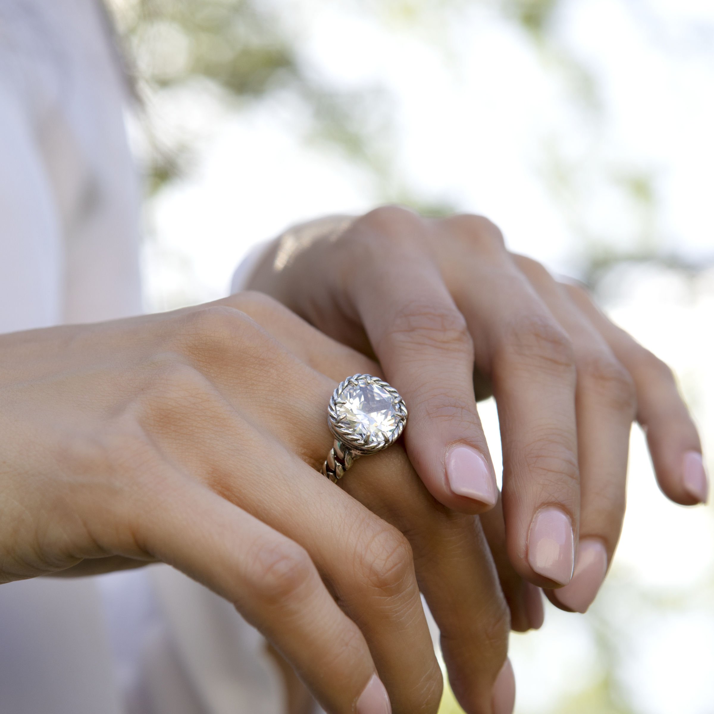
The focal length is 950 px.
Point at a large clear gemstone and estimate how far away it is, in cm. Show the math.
Position in the image: (368, 411)
Endpoints: (341, 394), (395, 429)
Apparent size = √((395 − 341)² + (429 − 394)²) = 64 px
True size ≈ 1.4 cm
Distance = focal length × true size / apparent size = 950 × 1.4 / 64 = 20.8 cm
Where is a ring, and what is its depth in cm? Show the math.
Position in the image: (362, 421)
Endpoints: (329, 478), (383, 380)
Apparent size = √((383 − 329)² + (478 − 380)²) = 112 px
True size ≈ 2.3 cm
Distance = focal length × true size / apparent size = 950 × 2.3 / 112 = 19.5 cm
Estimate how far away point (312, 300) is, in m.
0.266
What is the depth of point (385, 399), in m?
0.201
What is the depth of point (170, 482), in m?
0.174
